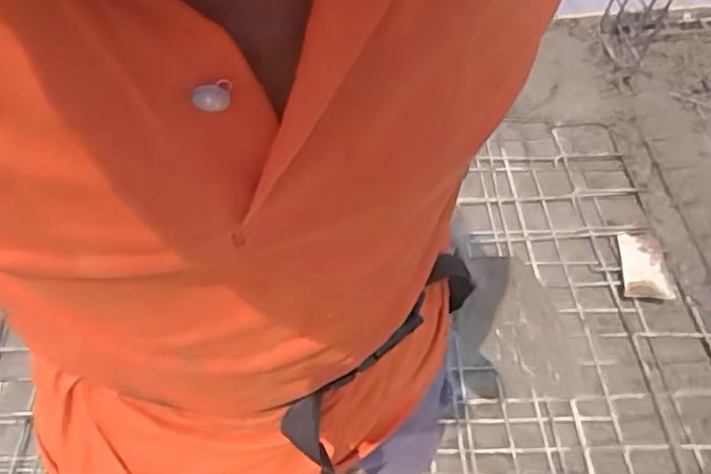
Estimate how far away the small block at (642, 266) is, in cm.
138.6
